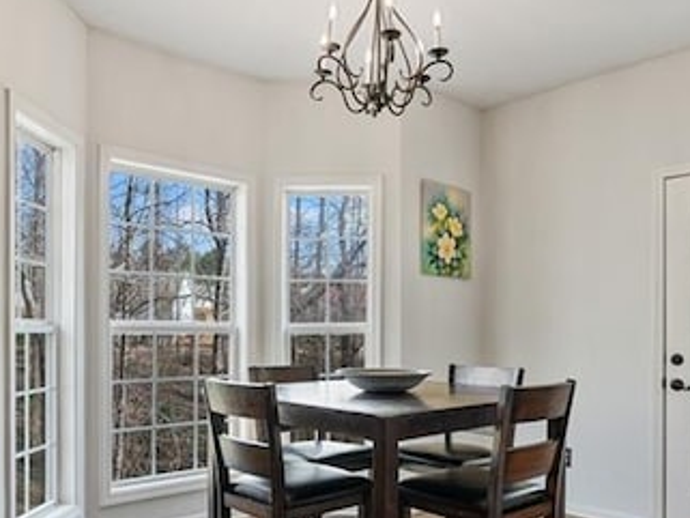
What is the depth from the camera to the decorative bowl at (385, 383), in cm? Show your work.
Edge pixels: (341, 377), (428, 377)
True span parallel to the image plane ≈ 32.5 cm
Apparent span = 428 − 341 = 87 px
Focal length ≈ 660 px
Distance = focal length × true span / apparent span = 660 × 32.5 / 87 = 246.6 cm
